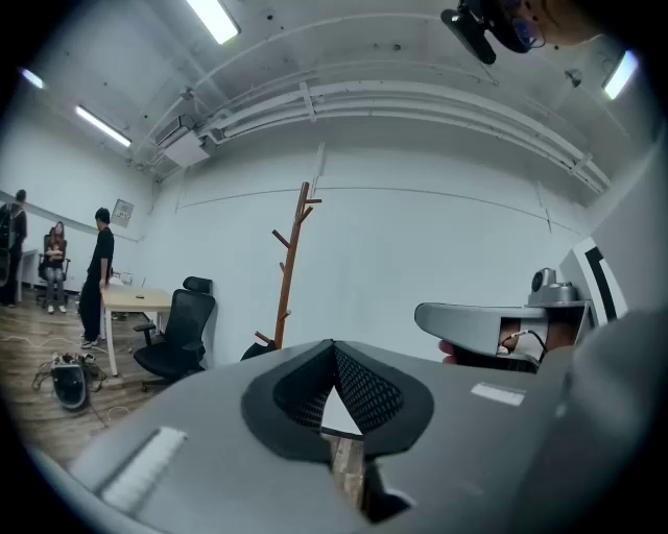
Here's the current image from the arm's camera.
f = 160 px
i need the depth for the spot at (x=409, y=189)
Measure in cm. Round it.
~119cm
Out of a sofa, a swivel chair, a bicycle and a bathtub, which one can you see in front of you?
Chair
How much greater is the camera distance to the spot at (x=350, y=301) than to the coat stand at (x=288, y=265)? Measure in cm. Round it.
~53cm
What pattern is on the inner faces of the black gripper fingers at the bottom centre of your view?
A mesh of small holes
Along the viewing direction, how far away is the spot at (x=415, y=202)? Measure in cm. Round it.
~116cm
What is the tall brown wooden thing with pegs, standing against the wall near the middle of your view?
It is a wooden coat stand.
